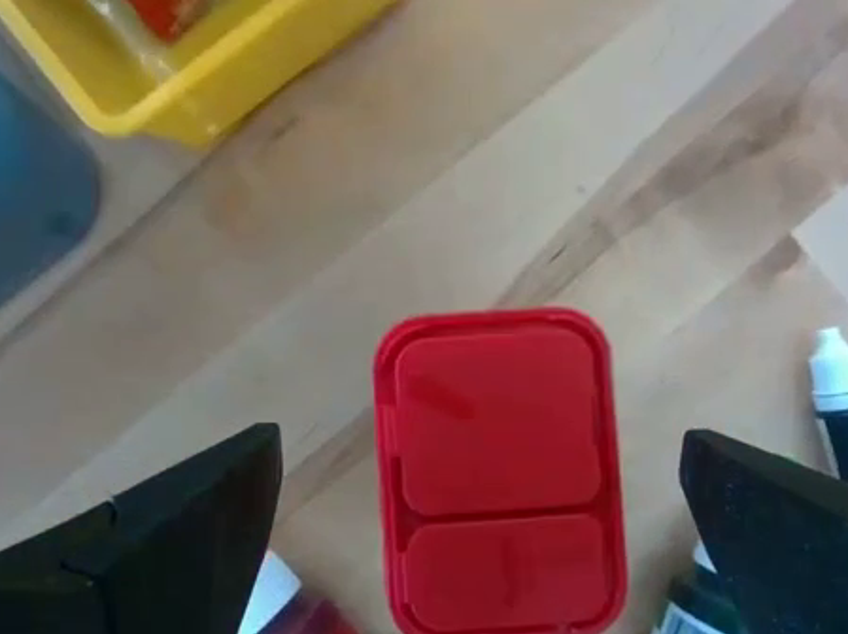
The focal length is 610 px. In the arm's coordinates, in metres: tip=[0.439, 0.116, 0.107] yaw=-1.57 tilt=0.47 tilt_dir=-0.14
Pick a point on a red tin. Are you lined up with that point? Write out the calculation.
Red tin: at (499, 470)
Spot straight below the gripper: (479, 449)
Error right in the image: about 0.004 m
Error up in the image: about -0.004 m
Image right, in the arm's axes = (cos(yaw), sin(yaw)) = (cos(-1.57), sin(-1.57)) = (0.001, -1.000)
Image up, in the arm's axes = (-sin(yaw), cos(yaw)) = (1.000, 0.001)
Move = error right * image right + error up * image up = 0.004 * (0.001, -1.000) + (-0.004) * (1.000, 0.001) = (-0.004, -0.004) m
Goal = tip + move = (0.439, 0.116) + (-0.004, -0.004) = (0.435, 0.112) m
Distance to move = sqrt((-0.004)^2 + (-0.004)^2) = 0.006 m
Lined up (within 0.02 m)? 0.006 < 0.02, so yes
